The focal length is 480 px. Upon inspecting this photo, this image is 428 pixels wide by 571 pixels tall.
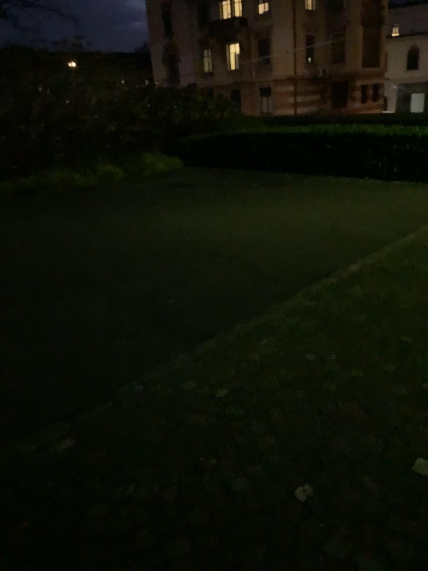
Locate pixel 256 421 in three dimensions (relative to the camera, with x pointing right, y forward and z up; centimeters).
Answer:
(20, 221, -66)

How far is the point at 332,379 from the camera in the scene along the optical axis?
2.49 m

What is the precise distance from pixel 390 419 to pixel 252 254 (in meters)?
2.56

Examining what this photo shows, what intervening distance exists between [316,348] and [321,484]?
1070mm

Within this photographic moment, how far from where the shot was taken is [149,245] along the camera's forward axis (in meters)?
4.98

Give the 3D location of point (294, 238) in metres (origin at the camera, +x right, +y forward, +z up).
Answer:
(0.84, 4.93, 0.42)

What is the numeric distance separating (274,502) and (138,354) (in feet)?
4.46

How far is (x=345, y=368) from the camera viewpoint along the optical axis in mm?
2584

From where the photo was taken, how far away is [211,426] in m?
2.20

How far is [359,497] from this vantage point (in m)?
1.76

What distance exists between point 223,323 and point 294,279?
3.17ft

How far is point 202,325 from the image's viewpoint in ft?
10.5

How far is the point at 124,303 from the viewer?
11.9ft

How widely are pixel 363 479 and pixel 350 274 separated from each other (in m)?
2.29

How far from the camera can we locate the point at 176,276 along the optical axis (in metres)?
4.10

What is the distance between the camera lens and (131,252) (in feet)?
15.8

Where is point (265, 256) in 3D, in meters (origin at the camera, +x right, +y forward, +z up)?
(0.49, 4.47, 0.21)
